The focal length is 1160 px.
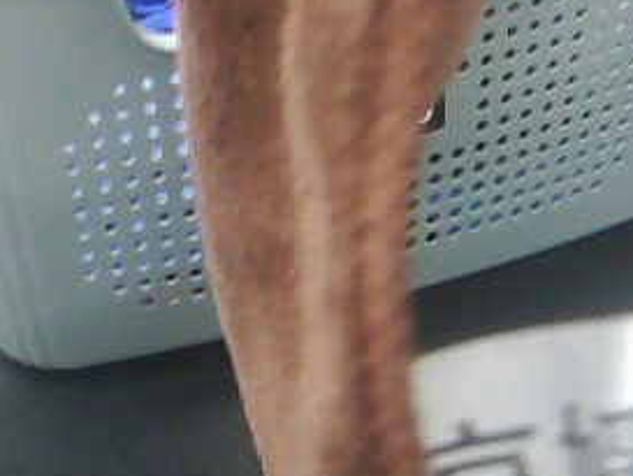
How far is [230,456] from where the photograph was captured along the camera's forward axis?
43.9 cm

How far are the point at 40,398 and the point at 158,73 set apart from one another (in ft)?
0.504

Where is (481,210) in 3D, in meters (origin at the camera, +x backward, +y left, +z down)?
(-0.481, -0.067, -0.012)

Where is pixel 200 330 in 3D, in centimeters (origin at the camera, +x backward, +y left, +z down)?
(-47.2, 4.7, 3.8)

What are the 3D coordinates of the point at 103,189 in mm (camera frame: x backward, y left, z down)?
(-413, 77, -17)

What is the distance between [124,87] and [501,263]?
0.204 metres

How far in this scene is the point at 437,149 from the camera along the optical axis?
449 millimetres

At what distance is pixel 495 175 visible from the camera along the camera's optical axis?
470 mm

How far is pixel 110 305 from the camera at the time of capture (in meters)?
0.450

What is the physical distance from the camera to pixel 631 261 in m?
0.513

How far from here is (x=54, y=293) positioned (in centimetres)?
43.9

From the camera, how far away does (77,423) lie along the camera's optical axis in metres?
0.453

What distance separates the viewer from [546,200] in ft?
1.613

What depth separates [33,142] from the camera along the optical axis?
0.392 meters
